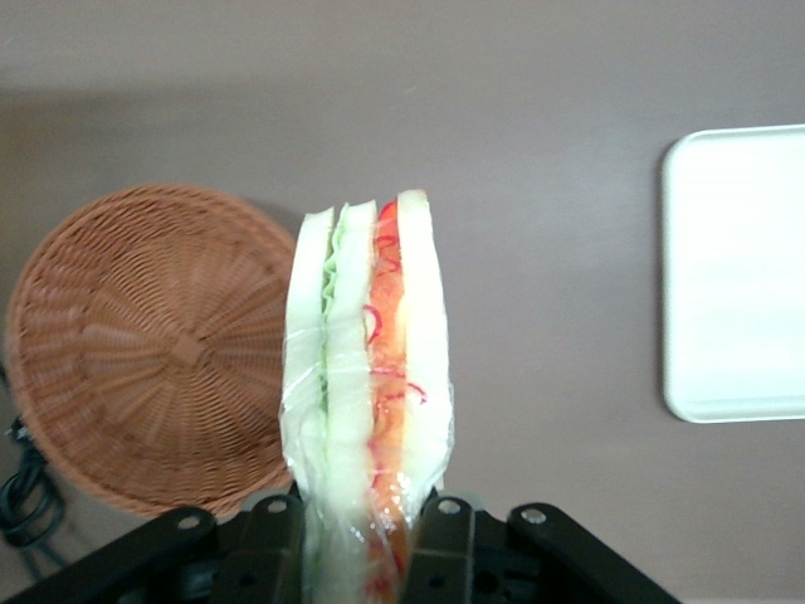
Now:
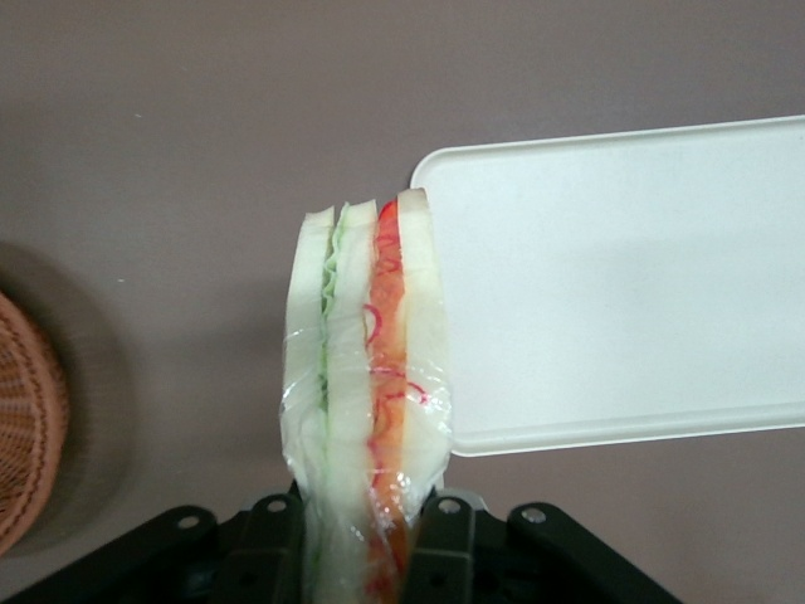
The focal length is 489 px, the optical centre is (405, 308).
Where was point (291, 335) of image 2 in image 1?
moved
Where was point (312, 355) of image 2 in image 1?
moved
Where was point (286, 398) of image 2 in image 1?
moved
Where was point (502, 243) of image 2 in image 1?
[743, 221]
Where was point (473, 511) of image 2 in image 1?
on the gripper
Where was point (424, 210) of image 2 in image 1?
moved
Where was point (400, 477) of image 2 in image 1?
moved
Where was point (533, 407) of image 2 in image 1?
[761, 378]
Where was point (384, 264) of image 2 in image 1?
moved
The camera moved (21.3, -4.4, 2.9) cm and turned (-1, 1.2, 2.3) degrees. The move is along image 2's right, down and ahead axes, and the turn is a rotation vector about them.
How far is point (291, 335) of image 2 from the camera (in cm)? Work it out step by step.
Match in image 1: it moved, so can't triangulate
Depth: about 15.3 cm
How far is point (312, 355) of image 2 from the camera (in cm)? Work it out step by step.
Match in image 1: it moved, so can't triangulate
Depth: about 14.7 cm
